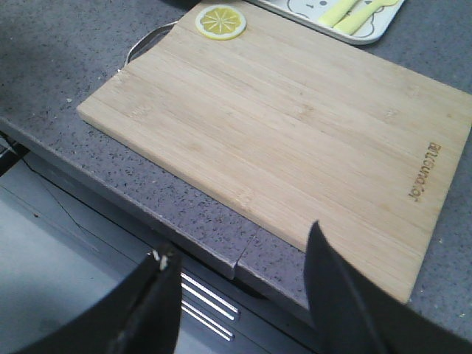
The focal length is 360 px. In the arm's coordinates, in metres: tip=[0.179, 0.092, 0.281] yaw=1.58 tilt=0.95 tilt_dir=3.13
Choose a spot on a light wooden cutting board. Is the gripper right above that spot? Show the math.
Light wooden cutting board: pixel (299, 128)
Going straight down, the gripper lands at: (236, 347)
Gap right in the image ≈ 0.063 m
Gap up in the image ≈ 0.186 m
Image right, in the arm's axes = (cos(yaw), sin(yaw)) = (cos(1.58), sin(1.58)) = (-0.009, 1.000)
Image up, in the arm's axes = (-sin(yaw), cos(yaw)) = (-1.000, -0.009)
Move = gap right · image right + gap up · image up = 0.063 · (-0.009, 1.000) + 0.186 · (-1.000, -0.009) = (-0.187, 0.061) m
New position = tip + move = (0.179, 0.092) + (-0.187, 0.061) = (-0.008, 0.153) m
Length of the move = √((-0.187)² + 0.061²) = 0.197 m
Lined up (within 0.02 m)? 0.197 ≥ 0.02, so no
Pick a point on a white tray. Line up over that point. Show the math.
White tray: pixel (374, 29)
Going straight down, the gripper lands at: (236, 347)
Gap right in the image ≈ 0.174 m
Gap up in the image ≈ 0.349 m
Image right, in the arm's axes = (cos(yaw), sin(yaw)) = (cos(1.58), sin(1.58)) = (-0.009, 1.000)
Image up, in the arm's axes = (-sin(yaw), cos(yaw)) = (-1.000, -0.009)
Move = gap right · image right + gap up · image up = 0.174 · (-0.009, 1.000) + 0.349 · (-1.000, -0.009) = (-0.351, 0.171) m
New position = tip + move = (0.179, 0.092) + (-0.351, 0.171) = (-0.172, 0.263) m
Length of the move = √((-0.351)² + 0.171²) = 0.390 m
Lined up to begin with (within 0.02 m)? 0.390 ≥ 0.02, so no
